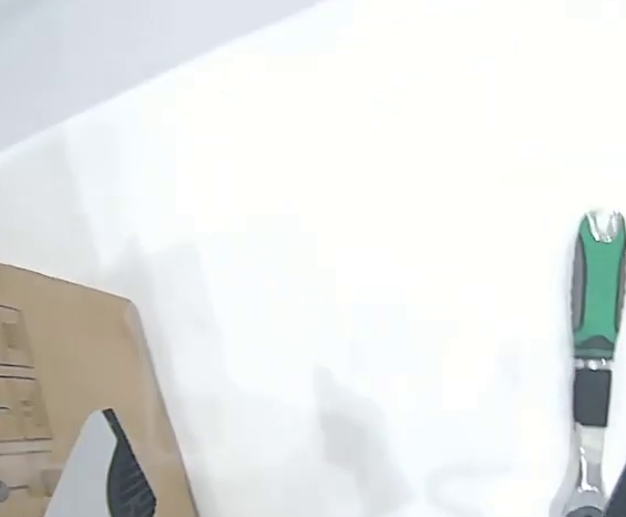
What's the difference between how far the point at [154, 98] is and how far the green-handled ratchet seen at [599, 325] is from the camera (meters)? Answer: 0.161 meters
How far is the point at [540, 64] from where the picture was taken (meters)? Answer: 0.339 meters
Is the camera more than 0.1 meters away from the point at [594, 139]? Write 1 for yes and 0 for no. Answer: 1
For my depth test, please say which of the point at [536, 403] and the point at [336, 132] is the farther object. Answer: The point at [336, 132]
